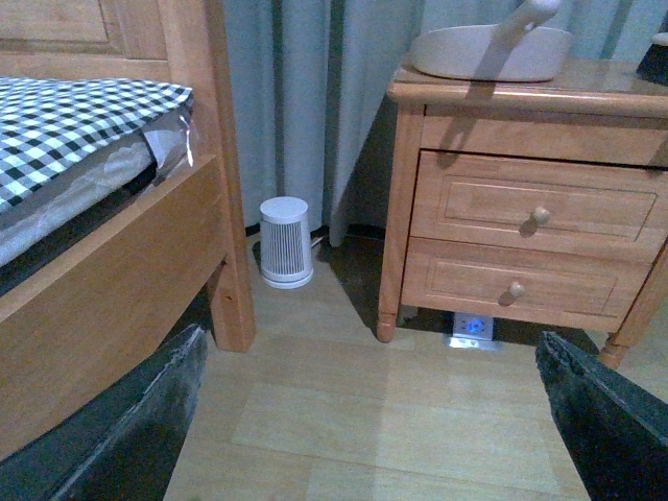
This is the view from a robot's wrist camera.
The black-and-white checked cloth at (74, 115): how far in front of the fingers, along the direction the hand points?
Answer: ~30.6 centimetres
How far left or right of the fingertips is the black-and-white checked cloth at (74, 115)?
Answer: 24.0 centimetres to the left
